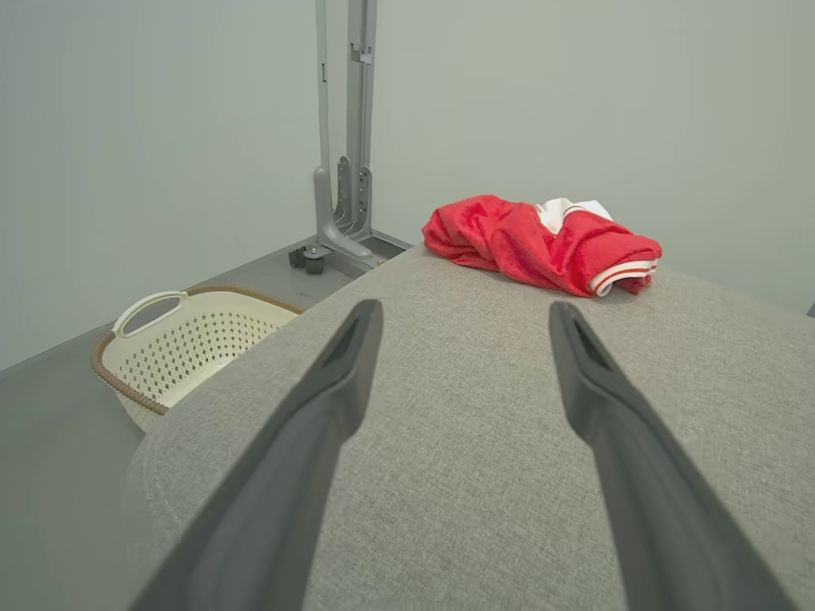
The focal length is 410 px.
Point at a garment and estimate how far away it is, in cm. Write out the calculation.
Pixel: (542, 246)
Opposite edges: (434, 211), (657, 266)
Span in pixels = sqrt((657 - 434)^2 + (266 - 211)^2) = 230 px
Physical span ≈ 22.6 cm
Distance = focal length * physical span / span in pixels = 410 * 22.6 / 230 = 40.3 cm
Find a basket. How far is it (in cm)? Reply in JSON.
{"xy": [190, 339], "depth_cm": 69.1}
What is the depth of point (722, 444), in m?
0.260
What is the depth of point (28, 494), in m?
0.524
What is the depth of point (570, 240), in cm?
39.8
